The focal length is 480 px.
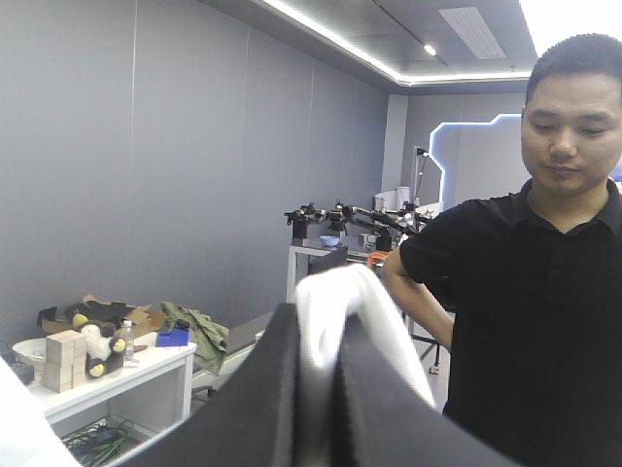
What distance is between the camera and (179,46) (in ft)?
10.511

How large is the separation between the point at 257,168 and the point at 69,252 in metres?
1.677

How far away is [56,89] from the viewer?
2550mm

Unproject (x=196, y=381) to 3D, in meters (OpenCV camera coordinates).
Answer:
(-0.797, 1.205, 3.406)

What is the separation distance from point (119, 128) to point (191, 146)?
582 mm

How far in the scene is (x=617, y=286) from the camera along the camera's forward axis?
0.747m

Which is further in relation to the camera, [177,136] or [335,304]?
[177,136]

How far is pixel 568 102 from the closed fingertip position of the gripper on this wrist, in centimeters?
72.8

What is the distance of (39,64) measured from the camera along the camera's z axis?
2464mm

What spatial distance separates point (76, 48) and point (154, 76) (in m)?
0.514

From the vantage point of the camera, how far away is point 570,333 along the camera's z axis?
30.71 inches

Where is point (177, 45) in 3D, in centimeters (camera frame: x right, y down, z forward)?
(-87.3, -109.3, 318.8)

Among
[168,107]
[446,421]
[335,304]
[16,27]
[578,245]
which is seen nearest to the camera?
[446,421]

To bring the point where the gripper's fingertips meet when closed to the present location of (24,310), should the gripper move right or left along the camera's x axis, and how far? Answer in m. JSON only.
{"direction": "left", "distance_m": 1.468}

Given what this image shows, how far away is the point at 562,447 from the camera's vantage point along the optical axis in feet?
2.636

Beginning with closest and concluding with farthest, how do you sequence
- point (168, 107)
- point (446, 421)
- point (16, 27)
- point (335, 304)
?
point (446, 421) → point (335, 304) → point (16, 27) → point (168, 107)

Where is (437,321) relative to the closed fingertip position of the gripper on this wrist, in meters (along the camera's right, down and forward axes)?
(0.273, 0.204, 0.909)

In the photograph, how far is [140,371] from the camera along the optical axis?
2.269 m

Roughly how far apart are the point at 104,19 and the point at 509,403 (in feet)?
9.216

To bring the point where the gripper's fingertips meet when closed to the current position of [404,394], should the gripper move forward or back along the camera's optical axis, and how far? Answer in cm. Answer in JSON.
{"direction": "back", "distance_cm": 4.3}

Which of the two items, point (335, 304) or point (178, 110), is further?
point (178, 110)

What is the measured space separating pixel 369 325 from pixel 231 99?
3.697 metres

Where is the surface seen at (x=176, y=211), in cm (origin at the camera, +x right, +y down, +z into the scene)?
(-91.5, 0.5, 330.1)

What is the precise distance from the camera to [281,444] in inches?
2.55

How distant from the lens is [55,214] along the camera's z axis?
259.8 centimetres

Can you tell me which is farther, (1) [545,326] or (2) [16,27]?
(2) [16,27]

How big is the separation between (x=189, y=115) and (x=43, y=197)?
3.701 feet
